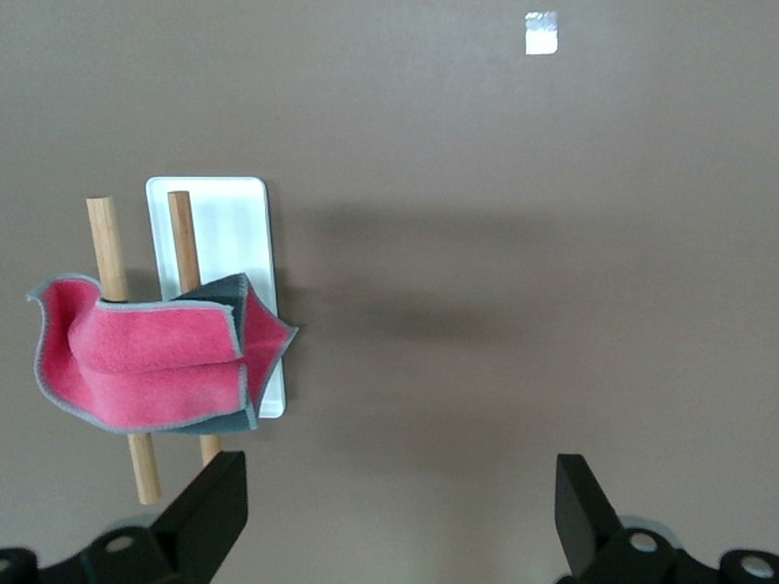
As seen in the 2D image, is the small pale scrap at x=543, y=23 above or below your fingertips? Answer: Above.
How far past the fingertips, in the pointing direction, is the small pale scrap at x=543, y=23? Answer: 11 in.
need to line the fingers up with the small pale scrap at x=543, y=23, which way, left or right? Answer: Right.
